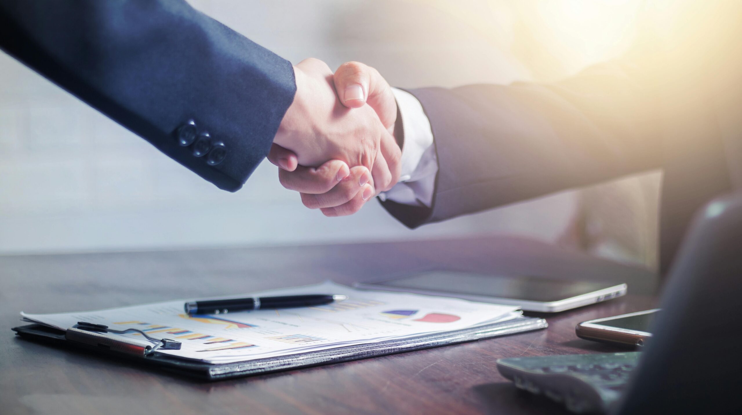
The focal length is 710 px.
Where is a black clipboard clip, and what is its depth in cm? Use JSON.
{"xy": [116, 344], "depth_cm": 48.2}
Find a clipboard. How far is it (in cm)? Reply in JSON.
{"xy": [269, 364], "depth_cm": 45.6}
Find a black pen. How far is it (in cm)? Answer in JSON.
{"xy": [258, 303], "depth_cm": 61.4}
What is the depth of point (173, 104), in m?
0.547
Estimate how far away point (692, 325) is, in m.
0.321
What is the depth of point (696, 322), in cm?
32.0
